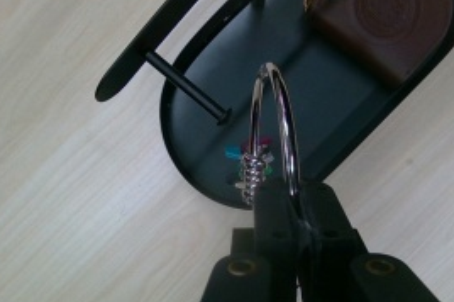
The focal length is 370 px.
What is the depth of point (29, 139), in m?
0.312
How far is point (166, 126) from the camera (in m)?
0.313
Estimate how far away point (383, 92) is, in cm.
32.2
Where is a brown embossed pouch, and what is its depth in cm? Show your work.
Location: (383, 19)
Edges: (321, 33), (444, 33)
Size in the image = 444 - 321 = 123 px
Real size ≈ 9.9 cm
Depth = focal length · real size / size in the image = 370 · 9.9 / 123 = 29.8 cm
